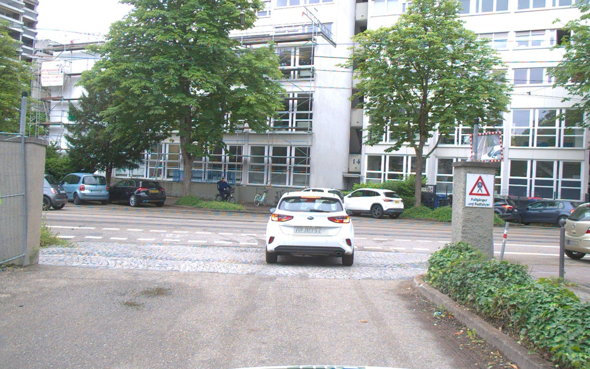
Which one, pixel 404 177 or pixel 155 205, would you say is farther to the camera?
pixel 404 177

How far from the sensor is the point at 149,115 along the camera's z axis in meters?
28.8

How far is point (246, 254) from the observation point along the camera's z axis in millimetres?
11785

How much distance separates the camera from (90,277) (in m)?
7.42

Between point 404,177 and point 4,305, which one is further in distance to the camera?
point 404,177

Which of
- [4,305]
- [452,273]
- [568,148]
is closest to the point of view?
[4,305]

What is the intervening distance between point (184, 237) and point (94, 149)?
774 inches

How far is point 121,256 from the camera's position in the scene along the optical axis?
9.91 meters

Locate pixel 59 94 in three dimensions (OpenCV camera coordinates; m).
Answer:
(-20.59, -7.09, 42.51)

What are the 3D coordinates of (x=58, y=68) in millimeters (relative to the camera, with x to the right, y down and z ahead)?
(-20136, -8993, 41400)

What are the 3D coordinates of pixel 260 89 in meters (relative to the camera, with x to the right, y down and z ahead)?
(-2.10, -4.73, 26.69)

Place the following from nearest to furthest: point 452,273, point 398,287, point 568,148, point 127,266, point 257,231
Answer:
point 452,273 → point 398,287 → point 127,266 → point 257,231 → point 568,148

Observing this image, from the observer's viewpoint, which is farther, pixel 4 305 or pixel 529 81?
pixel 529 81

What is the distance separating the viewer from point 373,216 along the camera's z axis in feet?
91.5

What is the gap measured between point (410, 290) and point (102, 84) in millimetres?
22854

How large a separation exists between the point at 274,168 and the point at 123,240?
28449 mm

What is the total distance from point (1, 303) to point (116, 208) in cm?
2018

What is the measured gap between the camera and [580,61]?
99.8ft

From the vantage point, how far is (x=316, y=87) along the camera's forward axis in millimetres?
35557

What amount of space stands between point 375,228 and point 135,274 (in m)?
13.3

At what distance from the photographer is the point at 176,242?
13492 millimetres

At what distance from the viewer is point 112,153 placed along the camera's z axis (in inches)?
1232

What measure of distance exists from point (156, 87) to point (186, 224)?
9.96m
